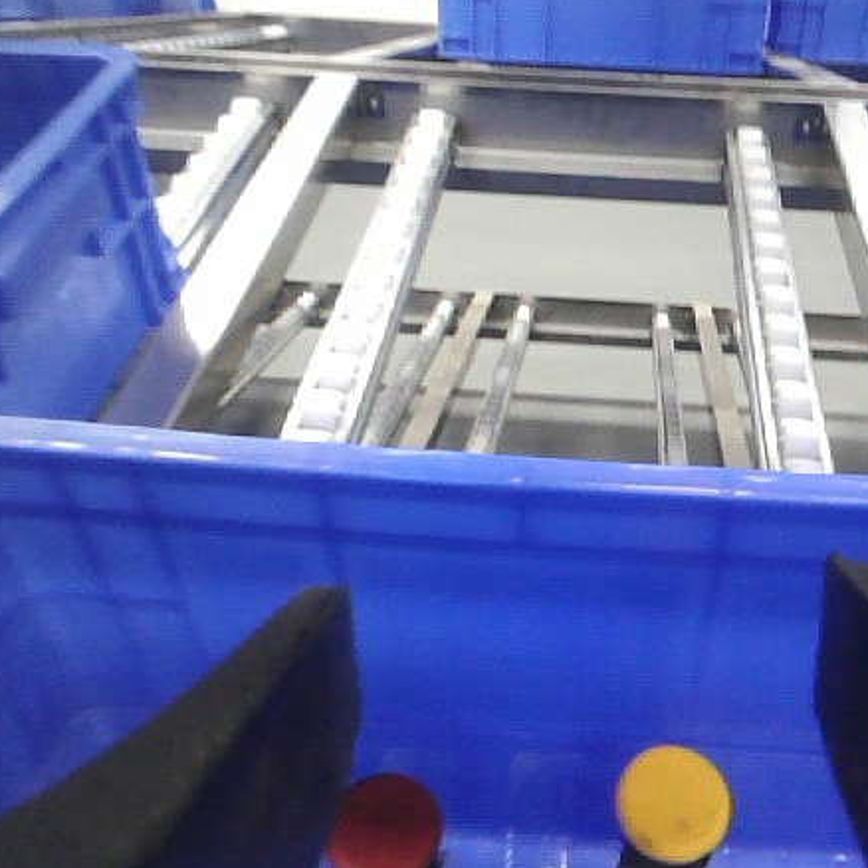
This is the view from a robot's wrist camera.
In this image, the yellow button near x=672, y=793 sits on the gripper's right.
To line up with the red button near x=389, y=827, the gripper must shift left.
In the pointing direction, the distance still to close between the jaws and the red button near x=389, y=827 is 6.1 inches.
The gap between the jaw tips and the smooth-walled crate near x=565, y=619 is about 10.3 inches.
The estimated depth of the yellow button near x=672, y=793 from the camera is 13.2 inches.
